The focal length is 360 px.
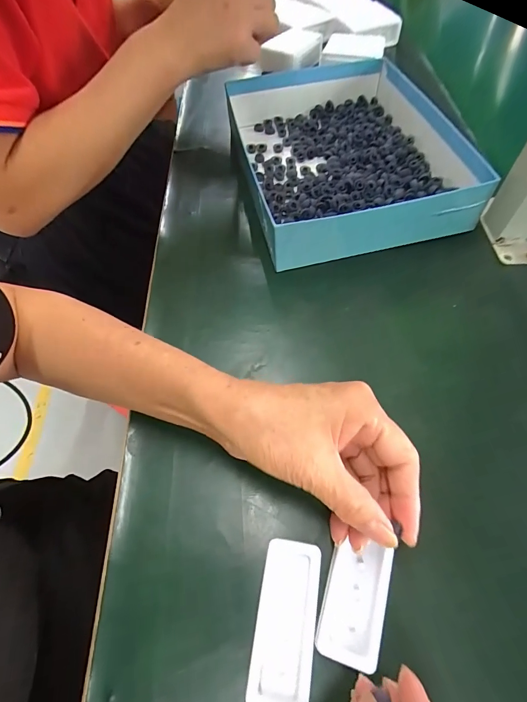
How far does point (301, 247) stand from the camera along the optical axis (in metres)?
0.348

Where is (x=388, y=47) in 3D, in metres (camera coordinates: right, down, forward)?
(0.214, -0.518, 0.610)

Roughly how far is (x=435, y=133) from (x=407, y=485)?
16.71 inches

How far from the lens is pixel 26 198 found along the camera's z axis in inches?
13.13

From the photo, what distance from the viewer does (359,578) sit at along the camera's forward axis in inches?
8.90

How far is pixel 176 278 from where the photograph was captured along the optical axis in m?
0.479

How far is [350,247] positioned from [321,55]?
421mm

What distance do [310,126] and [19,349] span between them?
1.469 ft

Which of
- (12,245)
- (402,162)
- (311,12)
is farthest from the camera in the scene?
(311,12)

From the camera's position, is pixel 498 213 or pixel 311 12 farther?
pixel 311 12

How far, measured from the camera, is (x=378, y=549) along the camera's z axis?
23.1cm

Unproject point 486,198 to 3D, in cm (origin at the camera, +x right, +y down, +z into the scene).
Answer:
(21.8, -14.8, 34.5)

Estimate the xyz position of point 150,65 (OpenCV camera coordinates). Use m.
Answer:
(-0.103, -0.260, 0.328)

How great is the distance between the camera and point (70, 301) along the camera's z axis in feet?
0.953

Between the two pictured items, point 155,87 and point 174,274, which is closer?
point 155,87

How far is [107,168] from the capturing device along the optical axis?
37.1 cm

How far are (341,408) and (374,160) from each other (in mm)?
359

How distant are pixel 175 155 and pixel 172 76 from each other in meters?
0.146

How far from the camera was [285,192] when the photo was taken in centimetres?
42.0

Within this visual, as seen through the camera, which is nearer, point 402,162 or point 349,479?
point 349,479

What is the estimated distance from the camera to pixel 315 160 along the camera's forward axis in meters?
0.455

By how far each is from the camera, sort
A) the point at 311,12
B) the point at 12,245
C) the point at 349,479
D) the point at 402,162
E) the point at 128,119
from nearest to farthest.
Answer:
the point at 349,479, the point at 128,119, the point at 402,162, the point at 12,245, the point at 311,12

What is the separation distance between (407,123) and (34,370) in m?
0.514
